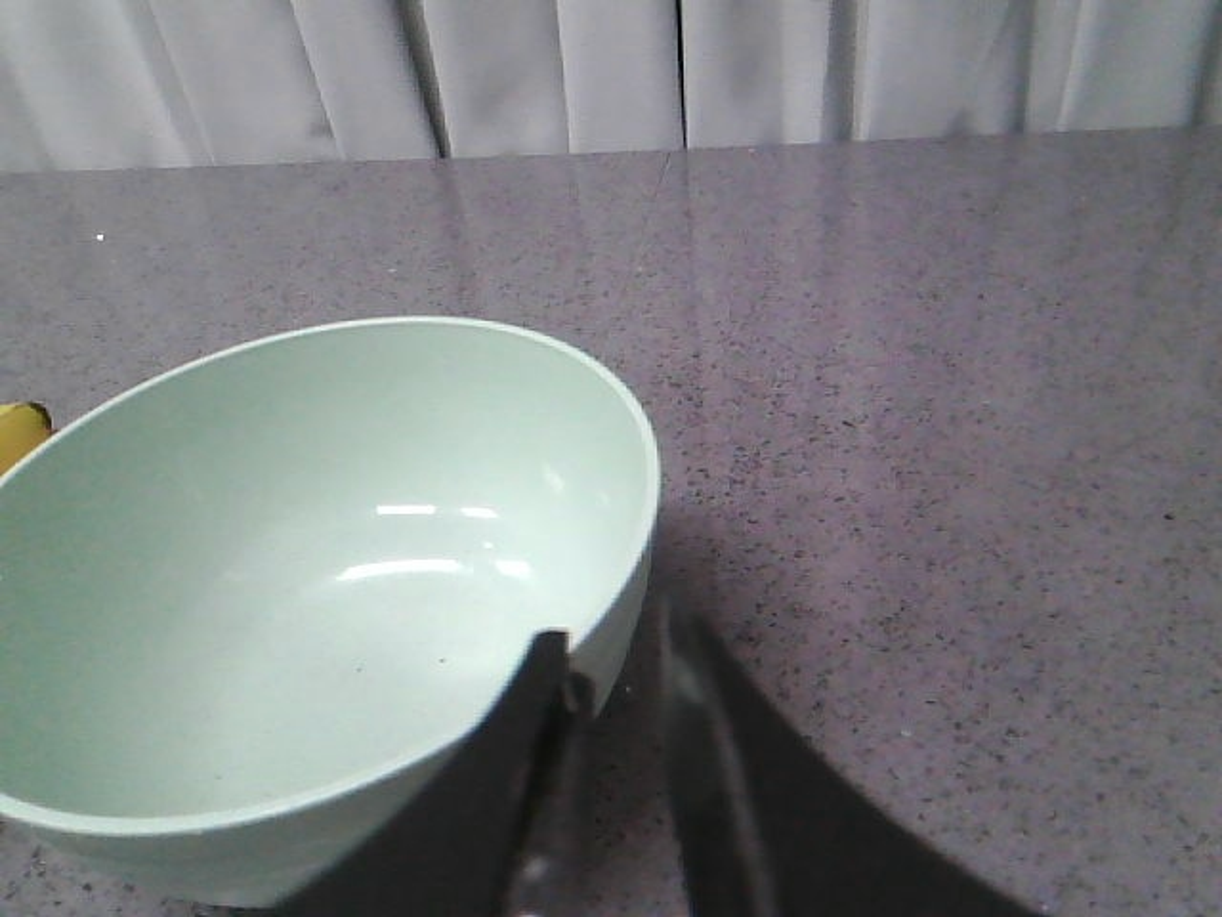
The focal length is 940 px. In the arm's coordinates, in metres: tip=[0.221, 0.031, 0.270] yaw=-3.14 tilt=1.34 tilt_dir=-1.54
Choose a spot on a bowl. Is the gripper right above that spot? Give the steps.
Bowl: at (287, 564)
Where the gripper would land: below the image
Gap right in the image ≈ -0.137 m
Gap up in the image ≈ 0.179 m
Image right, in the arm's axes = (cos(yaw), sin(yaw)) = (cos(-3.14), sin(-3.14)) = (-1.000, -0.002)
Image up, in the arm's axes = (-sin(yaw), cos(yaw)) = (0.002, -1.000)
Move = gap right × image right + gap up × image up = -0.137 × (-1.000, -0.002) + 0.179 × (0.002, -1.000) = (0.137, -0.179) m
Target = tip + move = (0.221, 0.031) + (0.137, -0.179) = (0.358, -0.148) m
Distance to move = √(0.137² + (-0.179)²) = 0.225 m
Lined up (within 0.02 m)? 0.225 ≥ 0.02, so no
